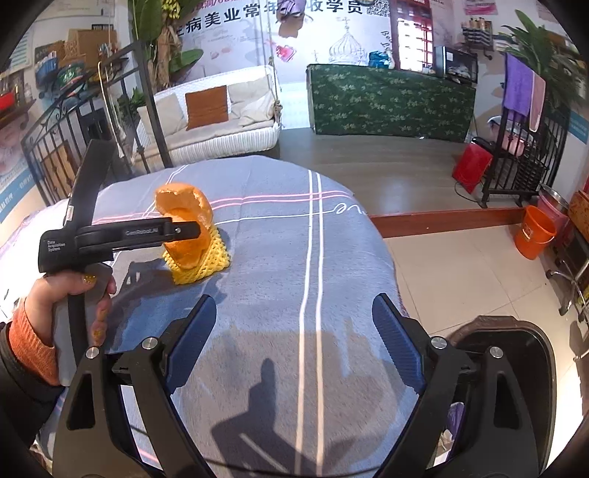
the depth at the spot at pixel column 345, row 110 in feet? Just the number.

6.2

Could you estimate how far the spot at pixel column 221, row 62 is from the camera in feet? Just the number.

6.0

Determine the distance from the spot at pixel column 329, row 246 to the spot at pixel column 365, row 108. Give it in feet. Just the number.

7.1

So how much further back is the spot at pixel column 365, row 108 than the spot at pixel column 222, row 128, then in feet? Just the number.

1.7

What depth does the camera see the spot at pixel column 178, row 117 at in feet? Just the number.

5.0

